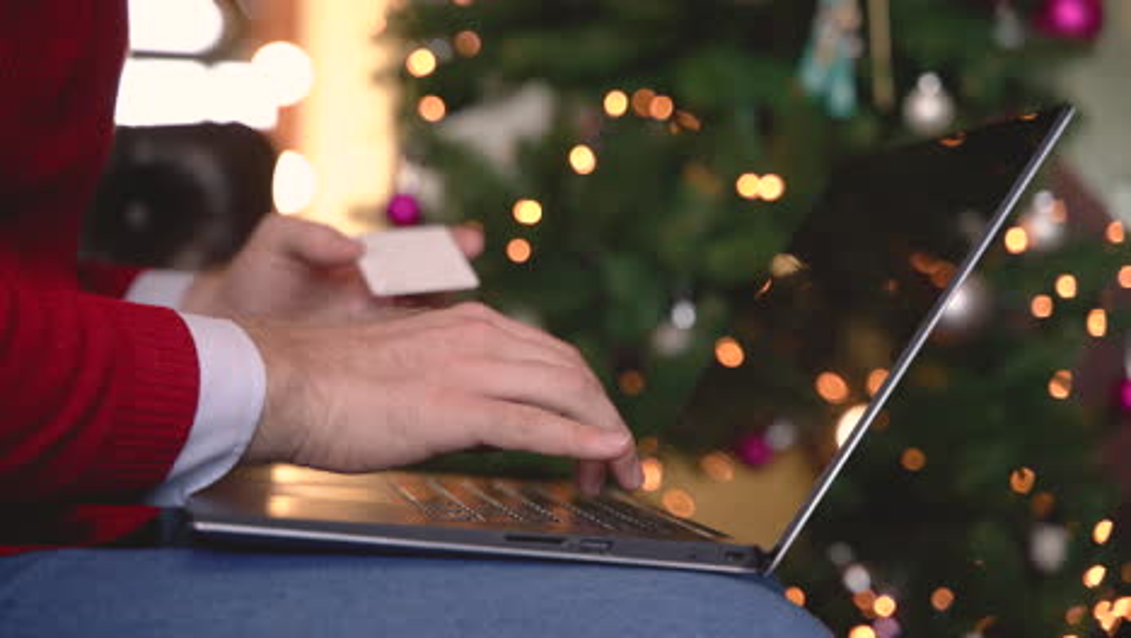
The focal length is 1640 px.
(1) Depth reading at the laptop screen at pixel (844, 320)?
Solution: Close to 74.1 cm.
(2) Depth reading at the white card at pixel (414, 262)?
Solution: Close to 77.0 cm.
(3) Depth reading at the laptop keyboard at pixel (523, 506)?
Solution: Close to 65.7 cm.
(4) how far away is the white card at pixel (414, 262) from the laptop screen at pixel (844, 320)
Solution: About 20.1 cm apart.
